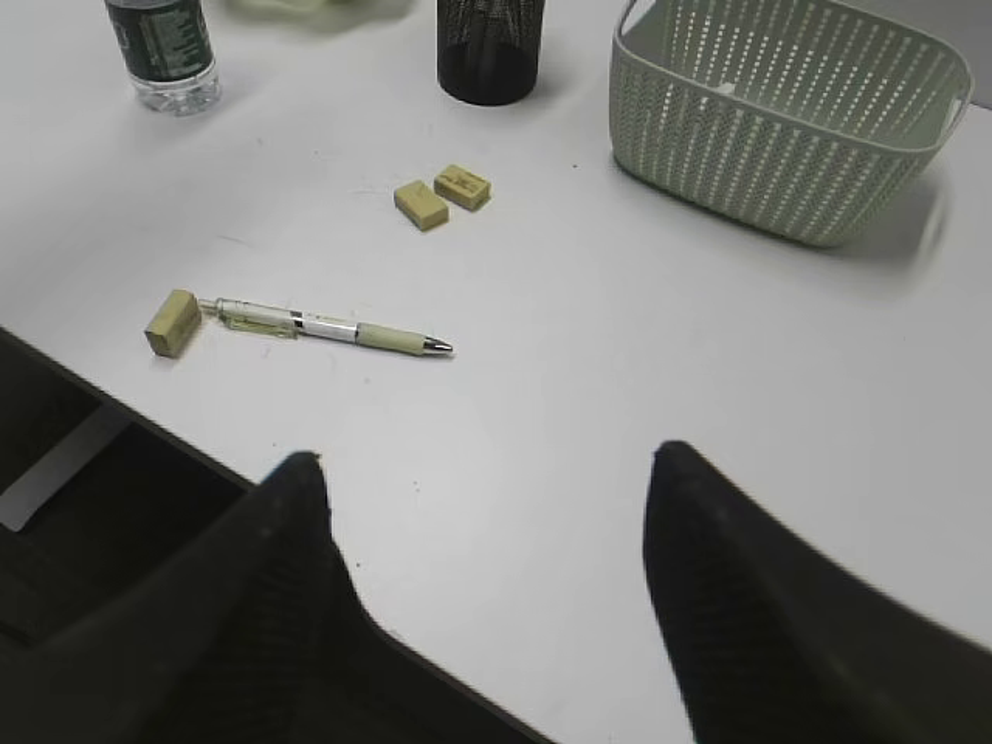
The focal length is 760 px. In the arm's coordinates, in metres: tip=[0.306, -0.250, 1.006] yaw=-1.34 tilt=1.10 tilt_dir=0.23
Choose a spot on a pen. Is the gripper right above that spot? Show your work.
Pen: at (334, 327)
Where the gripper would land: below the picture
Gap right in the picture ~ -0.081 m
Gap up in the picture ~ 0.220 m
Picture right, in the arm's axes = (cos(yaw), sin(yaw)) = (cos(-1.34), sin(-1.34)) = (0.229, -0.973)
Picture up, in the arm's axes = (-sin(yaw), cos(yaw)) = (0.973, 0.229)
Move = gap right * picture right + gap up * picture up = -0.081 * (0.229, -0.973) + 0.220 * (0.973, 0.229) = (0.196, 0.129) m
Goal = tip + move = (0.306, -0.250) + (0.196, 0.129) = (0.502, -0.121) m
Distance to move = sqrt(0.196**2 + 0.129**2) = 0.235 m
Lined up (within 0.02 m)? 0.235 >= 0.02, so no
